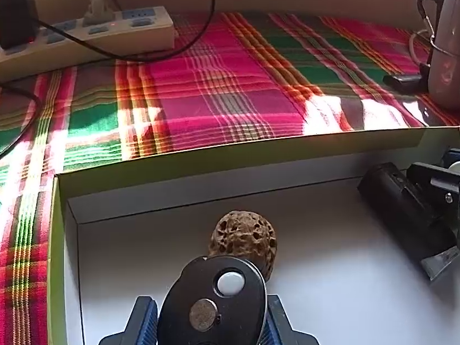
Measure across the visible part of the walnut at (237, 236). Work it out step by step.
Real size: about 2.6 cm
Opposite edges: (215, 227), (276, 253)
Size in the image = sqrt((276 - 215)^2 + (253 - 227)^2) = 66 px
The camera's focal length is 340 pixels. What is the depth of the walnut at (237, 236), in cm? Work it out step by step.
Depth = focal length * real size / size in the image = 340 * 2.6 / 66 = 13.4 cm
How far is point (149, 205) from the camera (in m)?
0.162
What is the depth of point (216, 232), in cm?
13.5
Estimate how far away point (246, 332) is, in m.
0.103
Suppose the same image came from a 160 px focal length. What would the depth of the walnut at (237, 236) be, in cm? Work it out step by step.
Depth = focal length * real size / size in the image = 160 * 2.6 / 66 = 6.3 cm
